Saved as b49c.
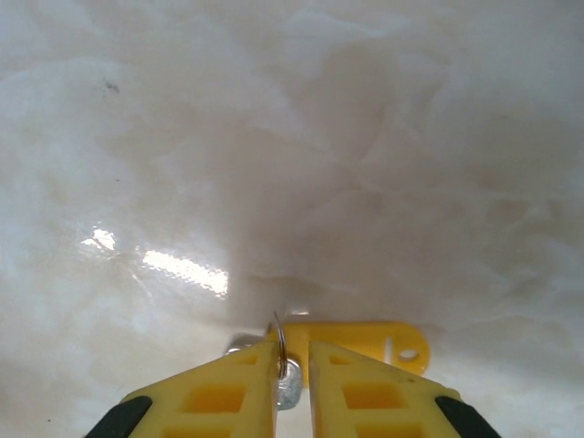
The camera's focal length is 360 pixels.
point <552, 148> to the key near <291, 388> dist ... 95 millimeters
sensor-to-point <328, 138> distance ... 87 millimeters
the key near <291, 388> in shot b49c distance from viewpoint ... 108 millimeters
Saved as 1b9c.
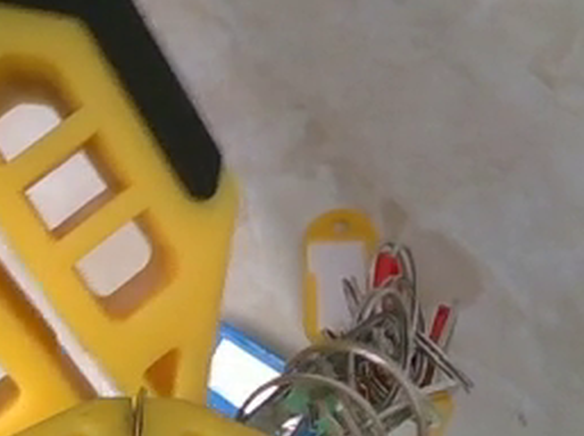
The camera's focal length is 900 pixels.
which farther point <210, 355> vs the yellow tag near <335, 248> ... the yellow tag near <335, 248>
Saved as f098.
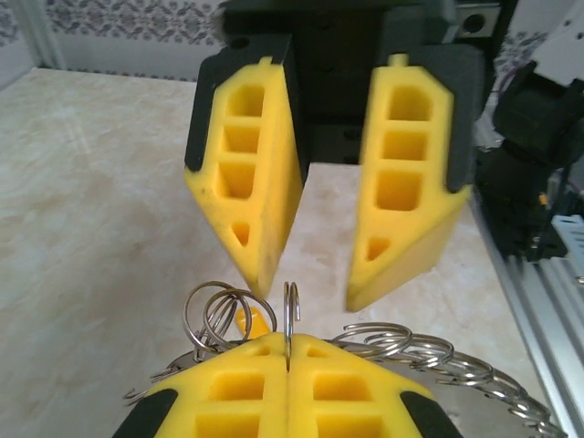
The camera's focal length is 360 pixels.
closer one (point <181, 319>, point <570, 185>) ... point <181, 319>
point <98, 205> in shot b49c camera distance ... 95 millimeters
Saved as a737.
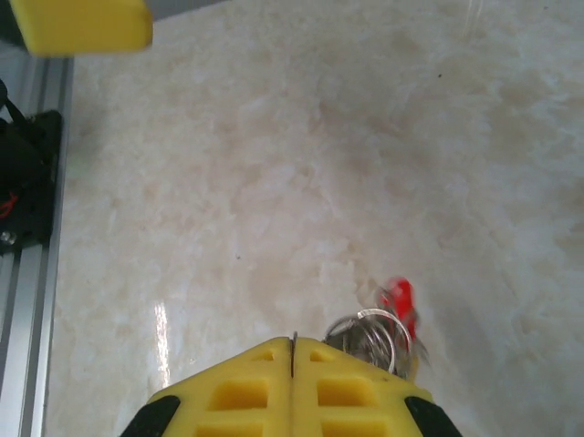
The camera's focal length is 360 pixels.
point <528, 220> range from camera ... 307 millimeters
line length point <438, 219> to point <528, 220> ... 75 millimeters
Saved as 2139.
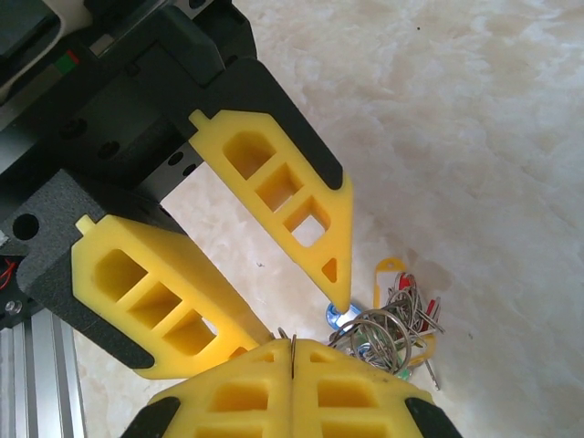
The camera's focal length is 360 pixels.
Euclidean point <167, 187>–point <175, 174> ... 7 millimeters
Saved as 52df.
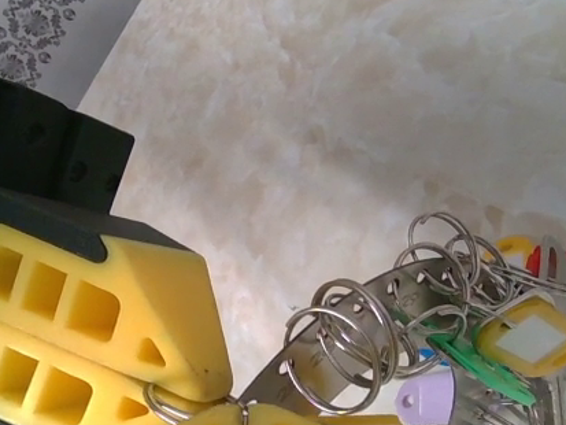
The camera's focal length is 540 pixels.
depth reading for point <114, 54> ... 605 millimeters
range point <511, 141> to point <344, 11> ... 163 millimeters
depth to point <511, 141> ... 262 millimeters
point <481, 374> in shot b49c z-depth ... 105 millimeters
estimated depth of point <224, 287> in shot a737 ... 314 millimeters
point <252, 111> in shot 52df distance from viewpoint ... 400 millimeters
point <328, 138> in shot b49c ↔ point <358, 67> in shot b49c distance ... 17 millimeters
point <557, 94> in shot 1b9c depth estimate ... 301 millimeters
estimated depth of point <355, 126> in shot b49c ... 86 millimeters
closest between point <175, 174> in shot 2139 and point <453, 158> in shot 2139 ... point <175, 174> in shot 2139
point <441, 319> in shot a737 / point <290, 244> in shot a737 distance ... 139 millimeters
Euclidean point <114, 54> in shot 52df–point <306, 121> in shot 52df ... 344 millimeters
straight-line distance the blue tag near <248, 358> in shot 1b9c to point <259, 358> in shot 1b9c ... 3 millimeters
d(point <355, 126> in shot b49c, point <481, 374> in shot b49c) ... 82 millimeters
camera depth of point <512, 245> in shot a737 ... 298 millimeters
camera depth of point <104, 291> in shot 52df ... 111 millimeters
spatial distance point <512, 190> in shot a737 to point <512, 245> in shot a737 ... 58 millimeters
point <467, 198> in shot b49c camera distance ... 90 millimeters
